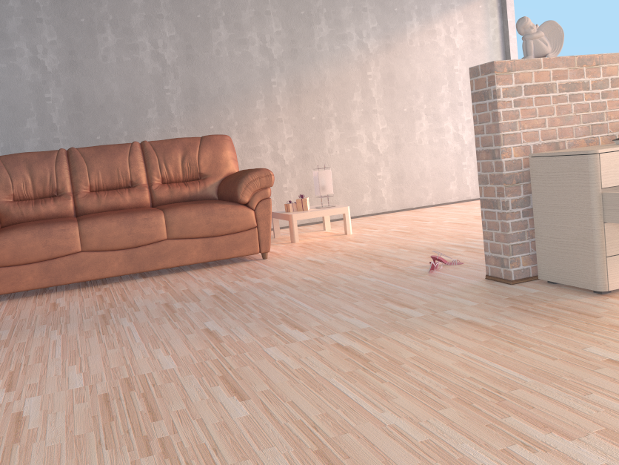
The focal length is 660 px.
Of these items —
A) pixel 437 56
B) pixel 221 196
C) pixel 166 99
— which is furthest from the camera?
pixel 437 56

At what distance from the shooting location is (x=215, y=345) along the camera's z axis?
8.69 feet

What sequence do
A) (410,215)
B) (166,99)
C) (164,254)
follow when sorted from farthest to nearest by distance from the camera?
(410,215), (166,99), (164,254)

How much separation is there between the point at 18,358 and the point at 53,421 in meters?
0.89

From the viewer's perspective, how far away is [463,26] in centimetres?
715

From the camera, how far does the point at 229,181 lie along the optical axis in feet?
16.3

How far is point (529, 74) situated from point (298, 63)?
3716mm

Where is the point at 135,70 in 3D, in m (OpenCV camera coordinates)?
(-1.60, -1.49, 5.97)

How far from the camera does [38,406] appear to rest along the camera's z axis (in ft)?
7.10

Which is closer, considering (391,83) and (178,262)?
(178,262)

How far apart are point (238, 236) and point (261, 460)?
3.09 m

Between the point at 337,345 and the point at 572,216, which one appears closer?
the point at 337,345

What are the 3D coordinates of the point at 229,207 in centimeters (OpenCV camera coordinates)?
(-57, -18, 460)

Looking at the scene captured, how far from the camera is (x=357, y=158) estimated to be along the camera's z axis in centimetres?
682

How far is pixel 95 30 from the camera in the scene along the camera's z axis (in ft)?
19.1

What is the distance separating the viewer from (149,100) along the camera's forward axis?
6.04m

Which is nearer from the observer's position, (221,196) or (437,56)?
(221,196)

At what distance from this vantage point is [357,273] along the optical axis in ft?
12.6

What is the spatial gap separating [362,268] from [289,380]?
6.26ft

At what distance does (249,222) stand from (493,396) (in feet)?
9.80

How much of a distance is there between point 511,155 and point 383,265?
1.17m

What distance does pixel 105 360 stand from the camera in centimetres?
261

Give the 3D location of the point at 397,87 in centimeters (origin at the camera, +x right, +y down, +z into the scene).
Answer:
(93, -153, 692)
